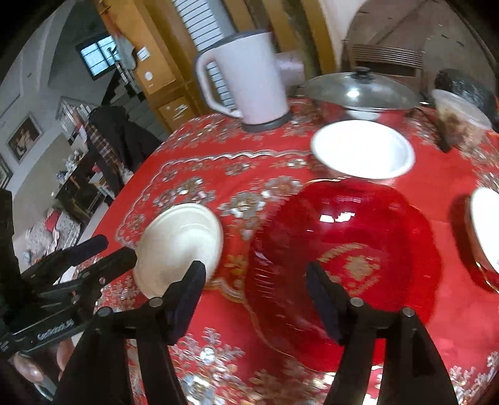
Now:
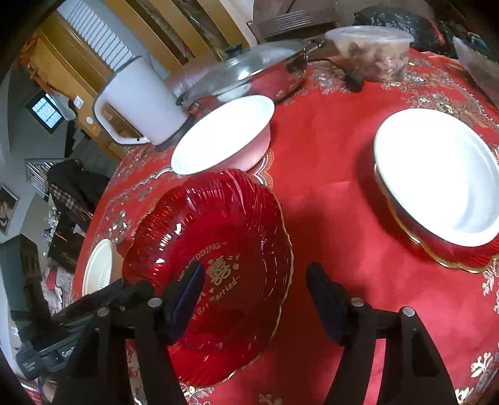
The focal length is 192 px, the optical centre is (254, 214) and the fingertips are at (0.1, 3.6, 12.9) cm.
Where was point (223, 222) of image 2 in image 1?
[372, 229]
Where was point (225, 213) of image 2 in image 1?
[379, 222]
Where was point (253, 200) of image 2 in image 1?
[415, 221]
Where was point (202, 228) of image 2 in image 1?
[349, 227]
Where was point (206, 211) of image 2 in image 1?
[362, 215]
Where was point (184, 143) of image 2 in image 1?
[324, 141]
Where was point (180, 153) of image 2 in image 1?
[322, 147]
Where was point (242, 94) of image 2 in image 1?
[371, 119]
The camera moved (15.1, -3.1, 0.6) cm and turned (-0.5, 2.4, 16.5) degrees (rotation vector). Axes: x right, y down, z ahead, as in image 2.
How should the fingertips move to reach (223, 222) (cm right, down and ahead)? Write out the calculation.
In image 1: (372, 229)
Lens distortion: too large to triangulate
Depth by eye ≈ 18.4 cm
Right of the camera = (x - centre x) * depth / focal length = (223 - 254) * 18.4 / 192 = -3.0 cm
Down from the camera = (y - centre y) * depth / focal length = (222 - 214) * 18.4 / 192 = 0.8 cm
From the fingertips = (right, down, depth) - fingertips = (-3.0, 0.8, 18.4) - (0.1, 3.6, 12.9) = (-3.1, -2.8, 5.5) cm
Between the fingers? no
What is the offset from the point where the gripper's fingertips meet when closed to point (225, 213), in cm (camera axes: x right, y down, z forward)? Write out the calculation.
In image 1: (379, 222)
Lens distortion: too large to triangulate
Depth by eye ≈ 17.8 cm
Right of the camera = (x - centre x) * depth / focal length = (225 - 254) * 17.8 / 192 = -2.7 cm
Down from the camera = (y - centre y) * depth / focal length = (213 - 214) * 17.8 / 192 = -0.1 cm
From the fingertips = (right, down, depth) - fingertips = (-2.7, -0.1, 17.8) - (0.1, 3.6, 12.9) = (-2.8, -3.7, 4.9) cm
Between the fingers? no
